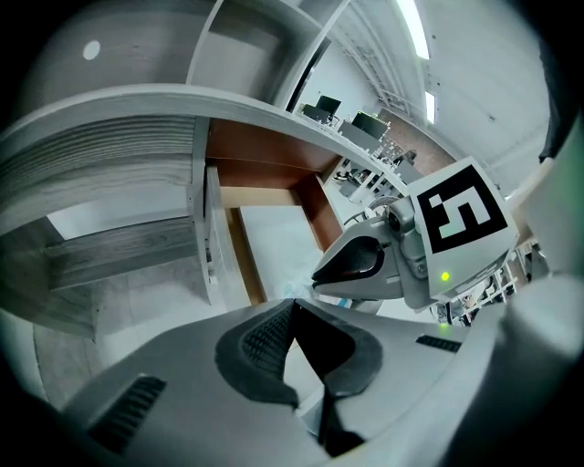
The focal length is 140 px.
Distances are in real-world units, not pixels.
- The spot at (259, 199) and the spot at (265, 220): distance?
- 4.7 centimeters
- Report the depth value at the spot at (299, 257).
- 19.7 centimeters
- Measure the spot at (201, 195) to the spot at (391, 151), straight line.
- 256.7 centimeters
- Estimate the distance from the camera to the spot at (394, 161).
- 174.2 centimeters
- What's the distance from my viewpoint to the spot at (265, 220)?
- 19.4 centimeters
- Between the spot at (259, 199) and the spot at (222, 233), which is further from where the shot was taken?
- the spot at (259, 199)
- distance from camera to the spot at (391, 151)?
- 167.4 centimeters
